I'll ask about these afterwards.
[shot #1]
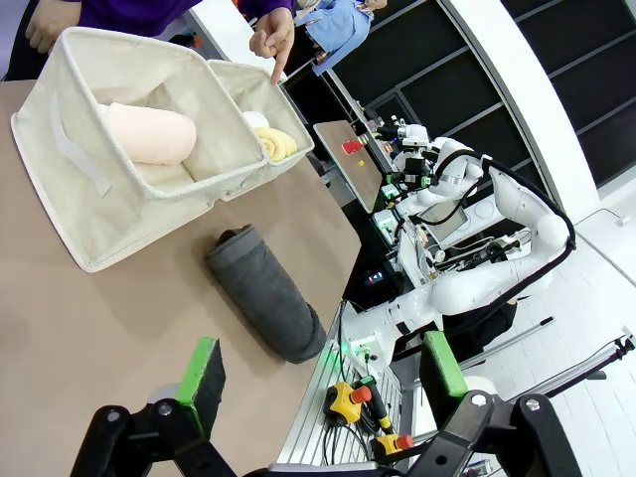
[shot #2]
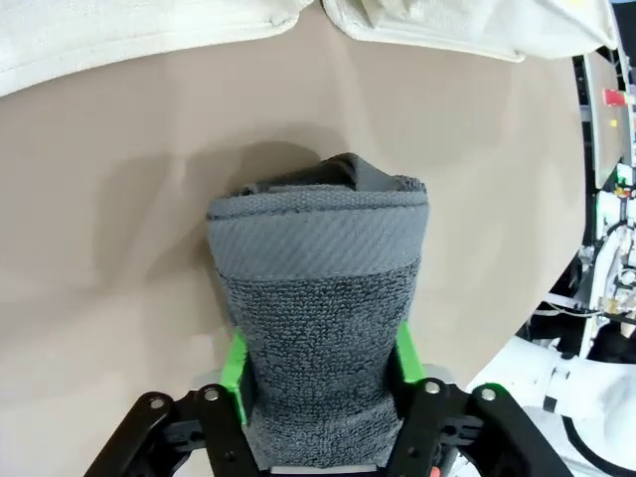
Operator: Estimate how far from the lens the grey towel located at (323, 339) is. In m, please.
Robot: 0.1 meters
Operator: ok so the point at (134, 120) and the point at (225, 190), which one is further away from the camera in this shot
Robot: the point at (225, 190)
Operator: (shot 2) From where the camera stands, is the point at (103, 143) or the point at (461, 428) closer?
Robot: the point at (461, 428)
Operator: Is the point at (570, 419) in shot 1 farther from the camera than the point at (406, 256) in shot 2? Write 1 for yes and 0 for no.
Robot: 1
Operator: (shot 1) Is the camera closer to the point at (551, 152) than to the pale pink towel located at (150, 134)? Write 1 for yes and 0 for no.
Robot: 0
